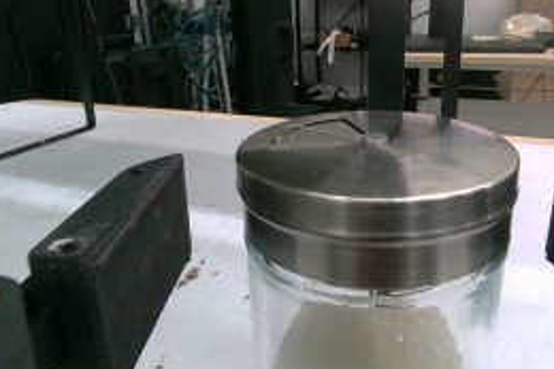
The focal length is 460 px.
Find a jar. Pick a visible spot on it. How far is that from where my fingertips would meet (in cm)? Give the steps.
Where the fingertips would meet: pixel (362, 179), depth ≈ 11.2 cm
Jar: pixel (376, 261), depth ≈ 6.4 cm
Forward = object depth - fingertip depth = 6.4 - 11.2 = -4.8 cm
Right of the fingertips ≈ -0.2 cm
Down from the fingertips ≈ 0.8 cm
Straight-line distance = sqrt(forward^2 + right^2 + down^2) = sqrt((-4.8)^2 + (-0.2)^2 + 0.8^2) = 4.9 cm
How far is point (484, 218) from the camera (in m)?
0.066
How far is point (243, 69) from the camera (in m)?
2.531
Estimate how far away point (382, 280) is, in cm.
6.5
